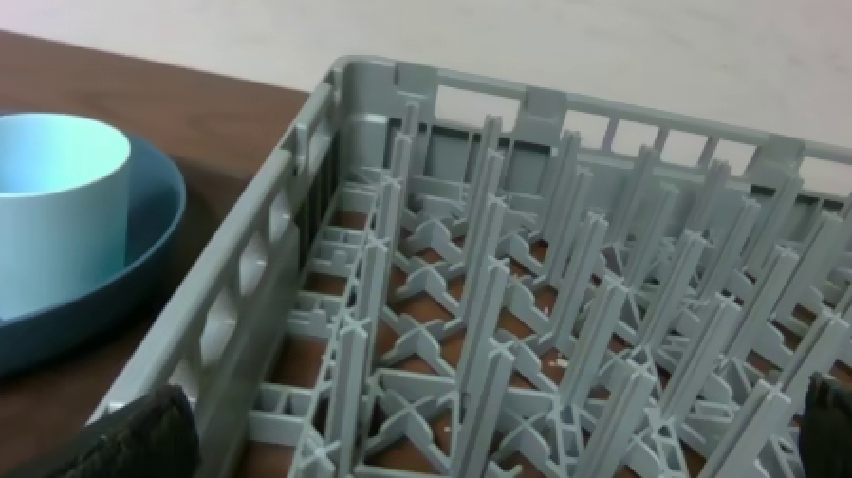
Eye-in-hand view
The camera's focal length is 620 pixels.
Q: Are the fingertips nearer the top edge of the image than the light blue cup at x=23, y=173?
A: No.
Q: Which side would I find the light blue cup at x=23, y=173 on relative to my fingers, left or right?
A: Left.
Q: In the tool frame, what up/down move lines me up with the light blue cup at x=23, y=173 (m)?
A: Down 0.033 meters.
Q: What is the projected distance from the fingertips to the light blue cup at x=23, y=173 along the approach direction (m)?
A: 0.198 meters.
